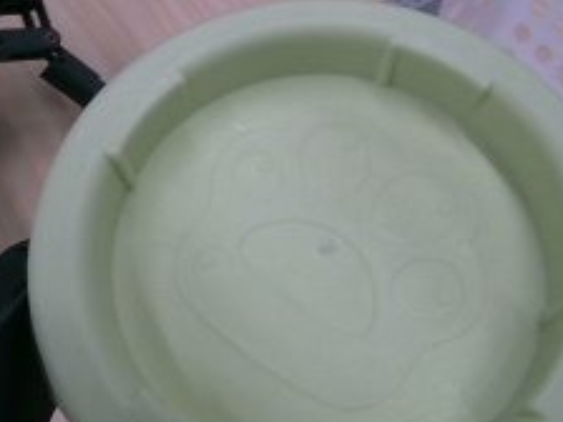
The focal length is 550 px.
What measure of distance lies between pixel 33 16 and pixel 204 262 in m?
0.24

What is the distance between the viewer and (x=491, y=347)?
69mm

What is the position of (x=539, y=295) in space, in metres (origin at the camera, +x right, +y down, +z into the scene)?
(0.033, 0.011, 0.072)

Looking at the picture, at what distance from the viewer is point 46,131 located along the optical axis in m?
0.28

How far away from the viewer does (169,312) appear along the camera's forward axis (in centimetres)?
7.0

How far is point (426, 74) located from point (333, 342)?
1.60 inches

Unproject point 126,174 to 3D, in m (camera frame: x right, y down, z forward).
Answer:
(-0.021, -0.005, 0.073)

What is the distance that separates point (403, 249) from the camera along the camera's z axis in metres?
0.07

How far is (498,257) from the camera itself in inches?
2.90

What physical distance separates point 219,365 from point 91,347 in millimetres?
16

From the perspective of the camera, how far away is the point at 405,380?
67 millimetres

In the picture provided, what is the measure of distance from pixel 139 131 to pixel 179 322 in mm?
26

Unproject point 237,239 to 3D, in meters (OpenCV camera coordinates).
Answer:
(-0.006, 0.004, 0.074)

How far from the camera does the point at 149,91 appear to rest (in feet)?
0.24

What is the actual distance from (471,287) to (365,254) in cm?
1.4

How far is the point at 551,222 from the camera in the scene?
0.239 feet

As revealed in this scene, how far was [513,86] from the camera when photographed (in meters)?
0.08
